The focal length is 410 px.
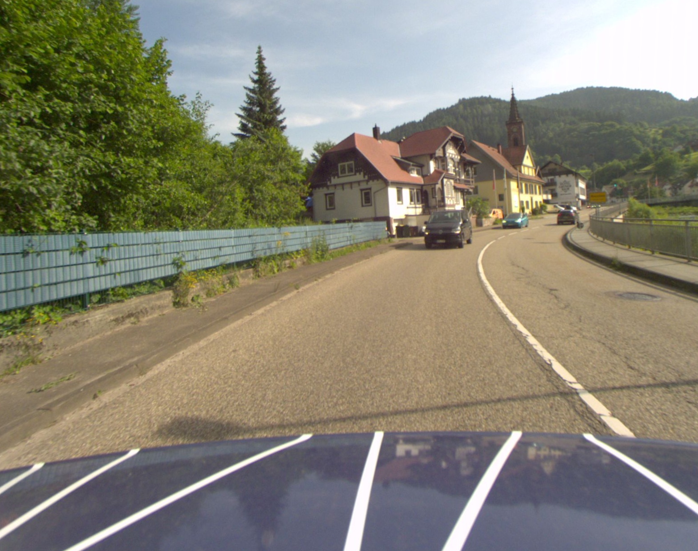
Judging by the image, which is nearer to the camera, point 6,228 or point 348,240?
point 6,228

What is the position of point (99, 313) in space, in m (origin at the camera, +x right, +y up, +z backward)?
(-3.47, -0.50, -6.15)

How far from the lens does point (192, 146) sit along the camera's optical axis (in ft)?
27.6

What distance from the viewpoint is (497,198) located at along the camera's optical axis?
213 feet

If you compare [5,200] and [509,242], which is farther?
[509,242]

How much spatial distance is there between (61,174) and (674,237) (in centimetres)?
1479

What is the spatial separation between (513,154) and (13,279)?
7923 cm

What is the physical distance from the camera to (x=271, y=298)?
346 inches

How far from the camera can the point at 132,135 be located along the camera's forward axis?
694 cm

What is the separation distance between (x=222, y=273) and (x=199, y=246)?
1765 millimetres

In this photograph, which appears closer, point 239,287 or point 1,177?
point 1,177

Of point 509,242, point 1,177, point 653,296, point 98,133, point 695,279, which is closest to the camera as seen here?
point 1,177

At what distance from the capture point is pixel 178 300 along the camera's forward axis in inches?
294

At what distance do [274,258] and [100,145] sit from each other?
226 inches

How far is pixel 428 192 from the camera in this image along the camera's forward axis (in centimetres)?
3946

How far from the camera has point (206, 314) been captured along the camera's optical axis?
753cm

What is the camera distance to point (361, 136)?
37.2 m

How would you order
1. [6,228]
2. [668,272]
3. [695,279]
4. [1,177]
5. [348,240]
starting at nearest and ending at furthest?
1. [1,177]
2. [6,228]
3. [695,279]
4. [668,272]
5. [348,240]

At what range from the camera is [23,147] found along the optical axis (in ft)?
16.3

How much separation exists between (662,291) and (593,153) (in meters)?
30.0

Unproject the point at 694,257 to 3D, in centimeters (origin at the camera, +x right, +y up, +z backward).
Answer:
(955, 47, -1051)

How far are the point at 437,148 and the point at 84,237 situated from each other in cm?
3609

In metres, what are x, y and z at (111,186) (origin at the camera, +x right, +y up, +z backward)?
(-3.83, 1.48, -6.83)
